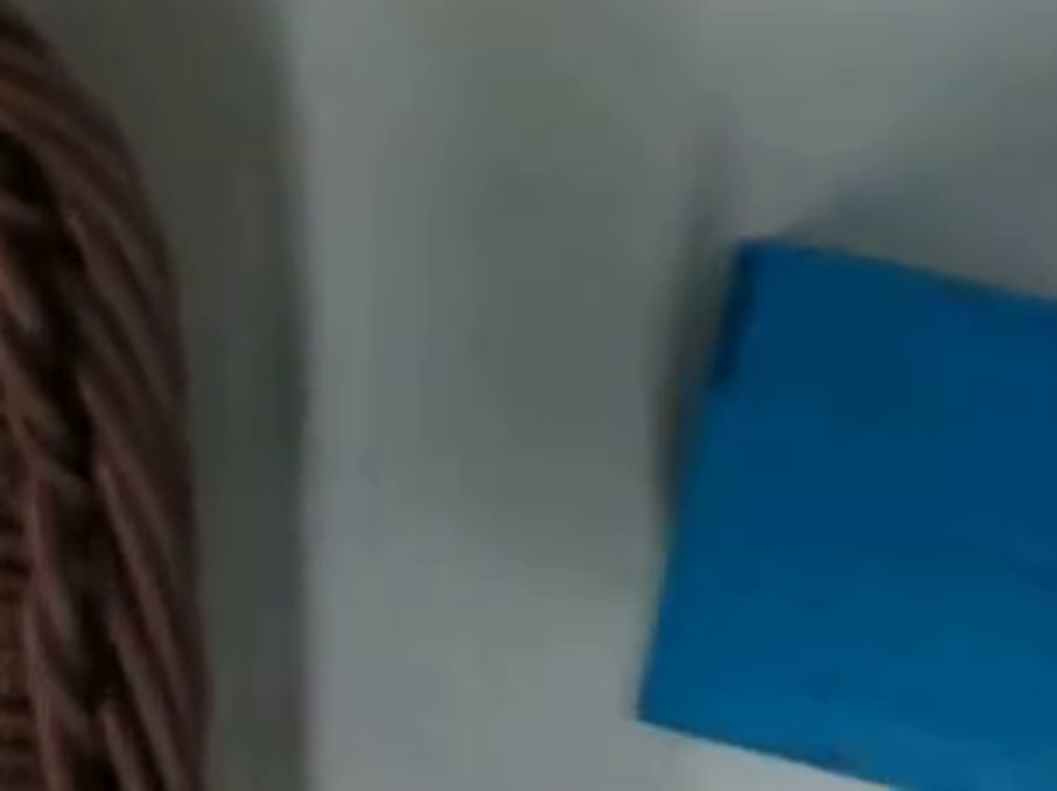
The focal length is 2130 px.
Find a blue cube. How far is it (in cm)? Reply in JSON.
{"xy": [943, 540], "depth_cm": 20.8}
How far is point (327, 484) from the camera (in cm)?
26.8
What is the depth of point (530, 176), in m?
0.260
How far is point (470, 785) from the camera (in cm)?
26.9
